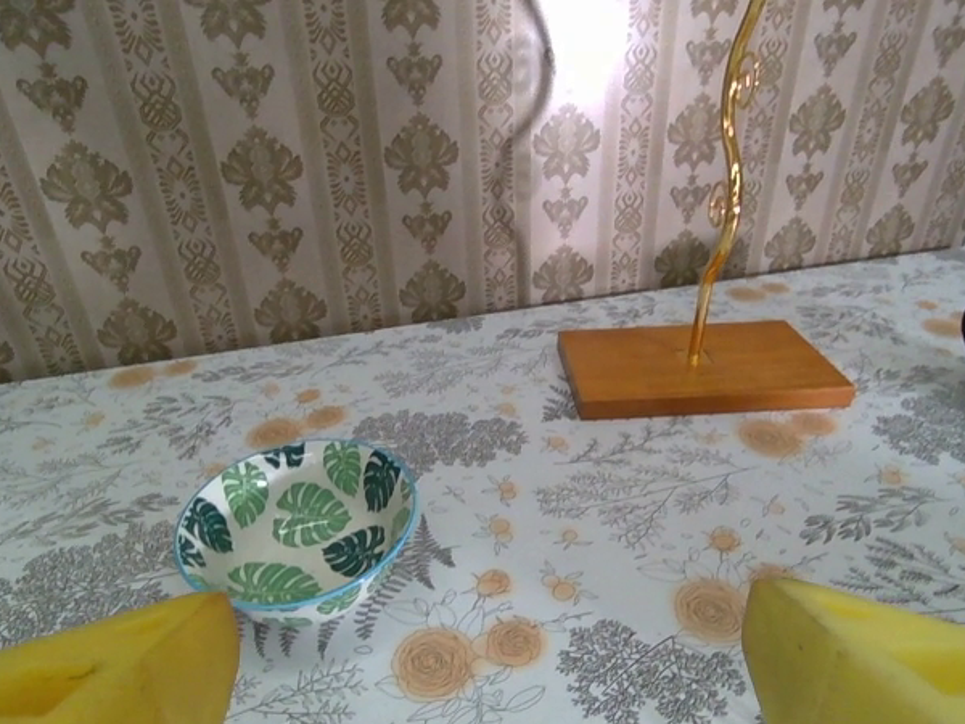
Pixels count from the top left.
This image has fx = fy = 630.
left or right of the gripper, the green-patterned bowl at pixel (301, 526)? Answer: left
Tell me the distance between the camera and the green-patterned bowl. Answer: roughly 37.1 cm
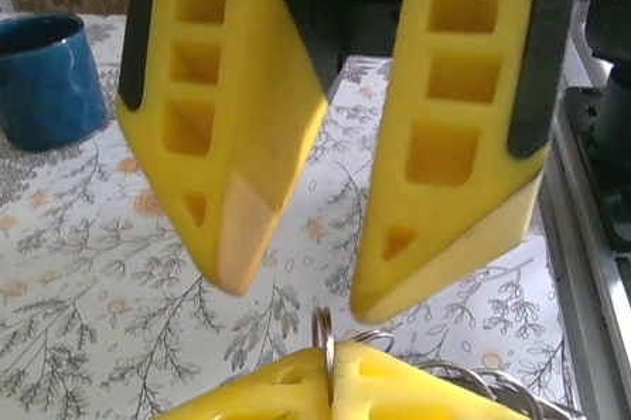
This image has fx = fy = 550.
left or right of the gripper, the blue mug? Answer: left
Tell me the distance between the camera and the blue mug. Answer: roughly 39.5 cm
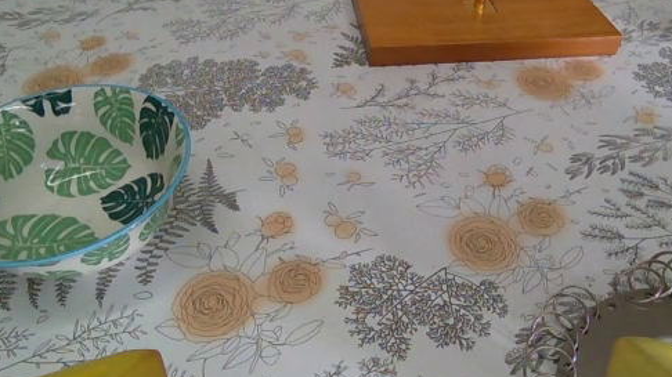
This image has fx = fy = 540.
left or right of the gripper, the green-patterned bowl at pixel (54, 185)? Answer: left
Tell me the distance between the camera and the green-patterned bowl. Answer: roughly 30.1 cm
